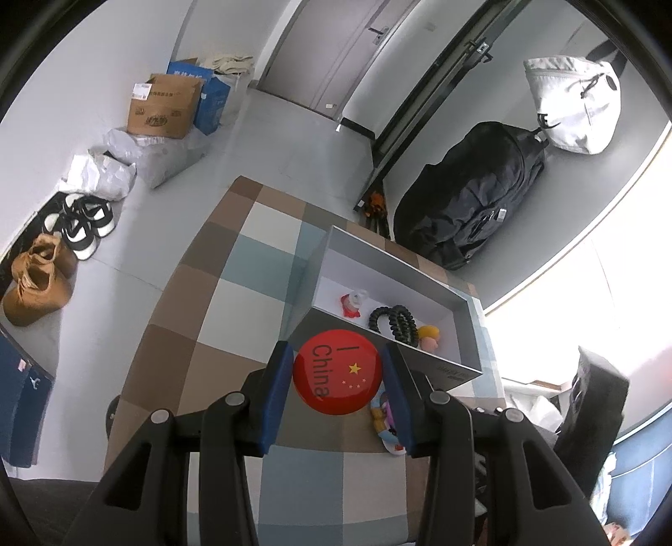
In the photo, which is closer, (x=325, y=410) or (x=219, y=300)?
(x=325, y=410)

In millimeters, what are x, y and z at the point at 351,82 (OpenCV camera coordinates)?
(149, -1838, 1789)

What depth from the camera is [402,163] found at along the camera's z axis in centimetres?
126.8

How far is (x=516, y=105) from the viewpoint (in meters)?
0.54

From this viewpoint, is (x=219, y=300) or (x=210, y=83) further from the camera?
(x=210, y=83)

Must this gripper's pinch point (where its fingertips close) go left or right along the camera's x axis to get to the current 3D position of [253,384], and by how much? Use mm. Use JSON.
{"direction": "left", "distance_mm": 30}

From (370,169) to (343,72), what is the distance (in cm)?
107.3

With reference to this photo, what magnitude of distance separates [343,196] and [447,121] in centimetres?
66.2

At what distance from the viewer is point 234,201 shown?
0.28 metres

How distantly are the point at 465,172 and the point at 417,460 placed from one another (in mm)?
558

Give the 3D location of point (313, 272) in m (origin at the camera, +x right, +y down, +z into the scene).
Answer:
(-0.018, -0.012, 0.212)

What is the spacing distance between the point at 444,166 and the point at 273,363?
0.65 m

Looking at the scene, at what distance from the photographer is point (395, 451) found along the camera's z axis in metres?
0.19

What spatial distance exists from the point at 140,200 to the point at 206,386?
2.824ft

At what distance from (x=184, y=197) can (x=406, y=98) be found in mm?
1898

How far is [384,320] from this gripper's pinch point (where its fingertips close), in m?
0.16

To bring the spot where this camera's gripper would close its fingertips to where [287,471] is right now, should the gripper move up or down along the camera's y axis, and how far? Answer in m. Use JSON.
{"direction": "down", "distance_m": 0.097}

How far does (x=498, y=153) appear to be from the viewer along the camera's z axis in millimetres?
422

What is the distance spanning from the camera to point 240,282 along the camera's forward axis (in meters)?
0.22

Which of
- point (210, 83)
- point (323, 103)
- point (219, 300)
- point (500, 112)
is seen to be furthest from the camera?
point (323, 103)

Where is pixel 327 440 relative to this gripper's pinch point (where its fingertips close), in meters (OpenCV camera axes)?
(-0.006, 0.085, 0.047)

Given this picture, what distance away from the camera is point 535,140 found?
0.41 meters

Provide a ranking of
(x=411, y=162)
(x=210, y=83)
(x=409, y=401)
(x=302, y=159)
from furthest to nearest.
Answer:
(x=302, y=159)
(x=411, y=162)
(x=210, y=83)
(x=409, y=401)

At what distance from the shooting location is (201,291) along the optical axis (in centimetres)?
19.8

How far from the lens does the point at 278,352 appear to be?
105 millimetres

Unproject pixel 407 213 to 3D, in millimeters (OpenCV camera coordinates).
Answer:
(195, -199, 665)

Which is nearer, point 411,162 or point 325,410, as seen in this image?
point 325,410
